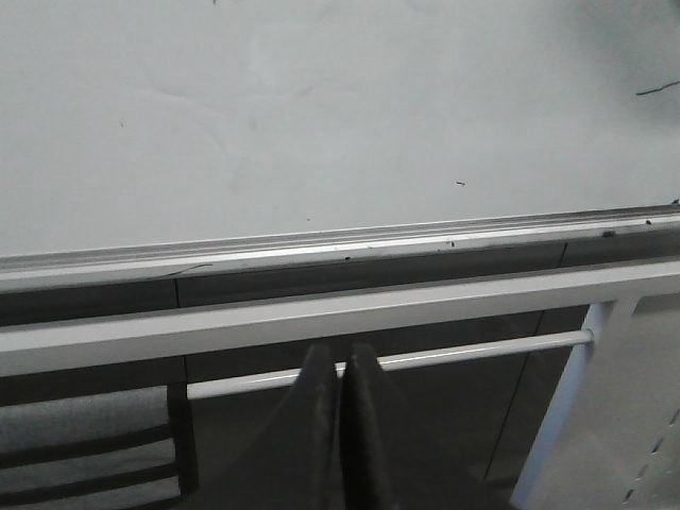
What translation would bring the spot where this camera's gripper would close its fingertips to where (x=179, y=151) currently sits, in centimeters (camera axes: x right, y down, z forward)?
(-7.4, -7.1, 12.4)

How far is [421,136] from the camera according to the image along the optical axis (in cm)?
26.7

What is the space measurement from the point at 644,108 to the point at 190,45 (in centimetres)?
24.1

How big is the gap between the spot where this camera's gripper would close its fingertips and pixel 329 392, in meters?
0.028

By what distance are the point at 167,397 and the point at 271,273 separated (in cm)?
10.7

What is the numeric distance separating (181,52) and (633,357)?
0.410 meters

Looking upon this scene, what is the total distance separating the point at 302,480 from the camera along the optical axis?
0.065 m

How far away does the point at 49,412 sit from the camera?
305mm

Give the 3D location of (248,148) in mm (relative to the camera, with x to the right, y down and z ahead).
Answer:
(-44, -41, 248)

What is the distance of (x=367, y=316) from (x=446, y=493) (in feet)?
0.836

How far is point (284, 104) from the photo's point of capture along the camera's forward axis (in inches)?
9.49

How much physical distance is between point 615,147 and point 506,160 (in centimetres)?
6.8

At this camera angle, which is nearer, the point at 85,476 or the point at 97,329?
the point at 97,329

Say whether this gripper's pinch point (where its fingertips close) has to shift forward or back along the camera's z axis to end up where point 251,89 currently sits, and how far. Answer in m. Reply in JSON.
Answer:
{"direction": "forward", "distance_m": 0.118}

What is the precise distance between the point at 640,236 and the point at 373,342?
7.43 inches

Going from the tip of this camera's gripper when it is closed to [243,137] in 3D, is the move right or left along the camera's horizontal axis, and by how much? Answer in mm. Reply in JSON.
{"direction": "left", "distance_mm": 45}

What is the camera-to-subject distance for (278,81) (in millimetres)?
235

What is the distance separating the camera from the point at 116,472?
13.42 inches

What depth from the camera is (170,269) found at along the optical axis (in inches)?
10.53

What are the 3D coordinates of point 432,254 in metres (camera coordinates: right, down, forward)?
(0.054, 0.012, 0.309)

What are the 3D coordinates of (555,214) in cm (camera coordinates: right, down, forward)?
(12.9, -1.2, 31.7)

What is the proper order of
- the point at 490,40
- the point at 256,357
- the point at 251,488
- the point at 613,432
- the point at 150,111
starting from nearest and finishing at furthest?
the point at 251,488 → the point at 150,111 → the point at 490,40 → the point at 256,357 → the point at 613,432

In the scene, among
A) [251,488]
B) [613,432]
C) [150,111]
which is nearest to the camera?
[251,488]

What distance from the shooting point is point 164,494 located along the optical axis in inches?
14.33

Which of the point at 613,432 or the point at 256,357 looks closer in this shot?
the point at 256,357

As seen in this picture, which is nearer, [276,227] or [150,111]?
[150,111]

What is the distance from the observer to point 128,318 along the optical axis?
0.289 metres
